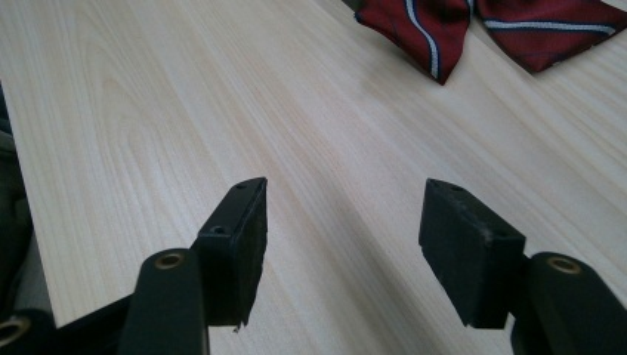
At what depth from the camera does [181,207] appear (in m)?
0.172

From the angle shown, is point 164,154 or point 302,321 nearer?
point 302,321

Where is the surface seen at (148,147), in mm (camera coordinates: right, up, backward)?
(-98, 18, -190)

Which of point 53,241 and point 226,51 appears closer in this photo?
point 53,241

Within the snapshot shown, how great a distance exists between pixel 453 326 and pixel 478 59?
0.460ft

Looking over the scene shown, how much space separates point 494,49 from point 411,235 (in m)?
0.119

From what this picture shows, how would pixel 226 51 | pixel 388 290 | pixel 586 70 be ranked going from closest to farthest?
pixel 388 290 → pixel 586 70 → pixel 226 51

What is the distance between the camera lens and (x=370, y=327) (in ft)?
0.452

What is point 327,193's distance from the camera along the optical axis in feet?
0.537

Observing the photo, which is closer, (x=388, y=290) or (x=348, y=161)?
(x=388, y=290)

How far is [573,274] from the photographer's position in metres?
0.062

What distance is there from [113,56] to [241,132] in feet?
0.398

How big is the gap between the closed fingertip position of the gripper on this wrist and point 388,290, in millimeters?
58

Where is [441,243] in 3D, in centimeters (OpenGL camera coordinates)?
(3.5, -1.8, -8.8)

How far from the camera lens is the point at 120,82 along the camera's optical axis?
0.700 feet

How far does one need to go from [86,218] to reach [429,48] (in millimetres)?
209

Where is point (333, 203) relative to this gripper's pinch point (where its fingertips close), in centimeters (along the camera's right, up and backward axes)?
(0.1, -0.7, -4.9)

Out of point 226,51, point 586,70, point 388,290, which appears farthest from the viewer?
point 226,51

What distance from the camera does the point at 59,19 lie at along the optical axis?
9.74 inches

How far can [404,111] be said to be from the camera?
17.4 cm

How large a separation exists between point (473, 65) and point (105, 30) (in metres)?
0.253

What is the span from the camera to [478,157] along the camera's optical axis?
0.159 m

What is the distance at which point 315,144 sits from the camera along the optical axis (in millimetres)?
175

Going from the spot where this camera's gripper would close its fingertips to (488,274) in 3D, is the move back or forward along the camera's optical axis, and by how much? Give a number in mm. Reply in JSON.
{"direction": "back", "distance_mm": 44}

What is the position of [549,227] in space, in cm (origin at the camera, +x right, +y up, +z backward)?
(10.6, -2.2, -14.3)

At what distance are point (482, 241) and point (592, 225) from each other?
112 mm

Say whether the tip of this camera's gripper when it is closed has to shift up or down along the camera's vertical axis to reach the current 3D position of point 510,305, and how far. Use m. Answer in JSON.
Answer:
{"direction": "down", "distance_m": 0.022}
